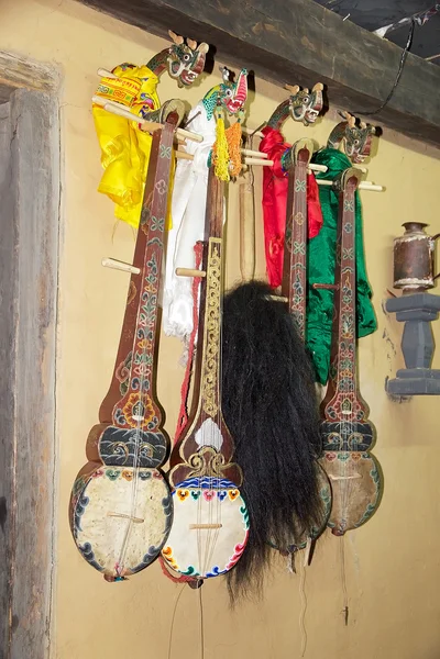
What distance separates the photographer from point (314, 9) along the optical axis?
2.10 m

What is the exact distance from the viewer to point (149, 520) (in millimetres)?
1588

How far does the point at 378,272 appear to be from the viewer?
8.00ft

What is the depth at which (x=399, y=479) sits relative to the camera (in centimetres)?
244

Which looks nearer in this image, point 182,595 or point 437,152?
point 182,595

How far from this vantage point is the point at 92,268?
175cm

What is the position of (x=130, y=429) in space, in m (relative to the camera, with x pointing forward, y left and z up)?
(1.58, 0.20, -0.22)

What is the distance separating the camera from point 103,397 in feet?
5.75

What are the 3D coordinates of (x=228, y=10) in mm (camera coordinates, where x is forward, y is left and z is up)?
(1855, -22, 836)

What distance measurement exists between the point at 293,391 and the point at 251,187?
2.02 feet

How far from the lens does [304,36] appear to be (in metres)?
2.06

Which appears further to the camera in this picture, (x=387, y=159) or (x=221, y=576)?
(x=387, y=159)

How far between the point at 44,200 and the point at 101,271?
225 millimetres

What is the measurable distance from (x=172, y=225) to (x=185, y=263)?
110 mm

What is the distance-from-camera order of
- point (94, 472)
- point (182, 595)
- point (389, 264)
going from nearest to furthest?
point (94, 472), point (182, 595), point (389, 264)

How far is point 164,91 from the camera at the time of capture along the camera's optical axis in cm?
192

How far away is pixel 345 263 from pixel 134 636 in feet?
3.75

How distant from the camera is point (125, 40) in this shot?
72.4 inches

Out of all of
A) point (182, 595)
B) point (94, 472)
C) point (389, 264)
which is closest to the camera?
point (94, 472)

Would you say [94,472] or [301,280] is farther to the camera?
[301,280]

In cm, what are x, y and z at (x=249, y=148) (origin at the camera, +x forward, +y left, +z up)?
(207, -9, 53)

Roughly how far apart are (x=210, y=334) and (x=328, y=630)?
3.65 feet

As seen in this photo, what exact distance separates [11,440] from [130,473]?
281 mm
